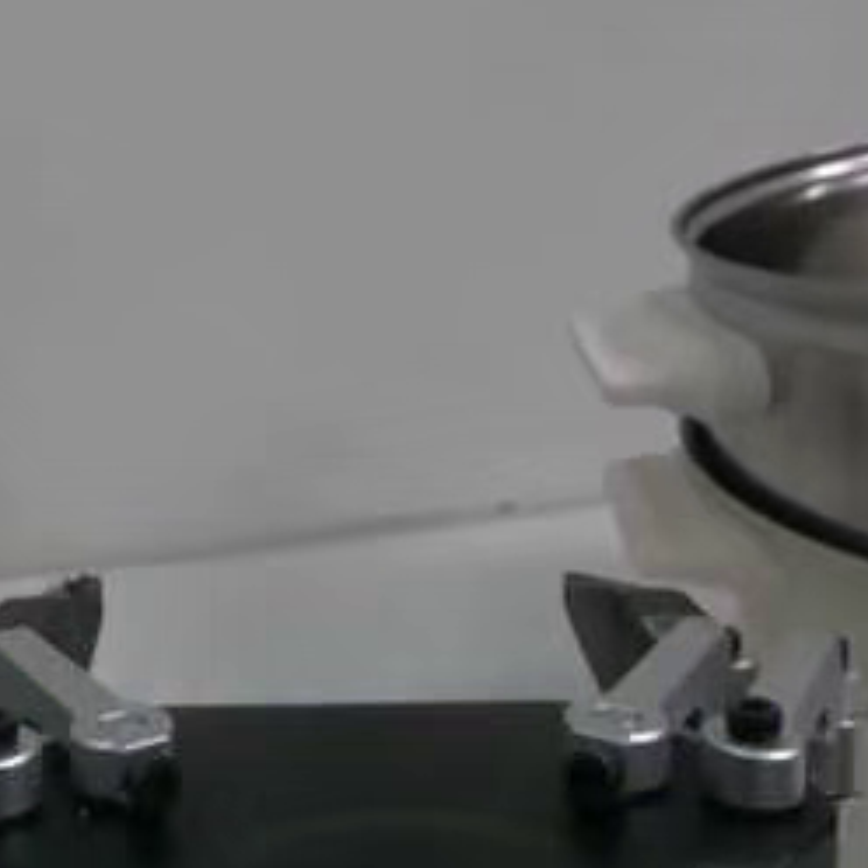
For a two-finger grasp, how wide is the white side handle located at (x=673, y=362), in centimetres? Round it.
Looks like 5 cm.
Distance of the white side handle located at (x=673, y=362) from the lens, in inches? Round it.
Somewhere near 13 in.
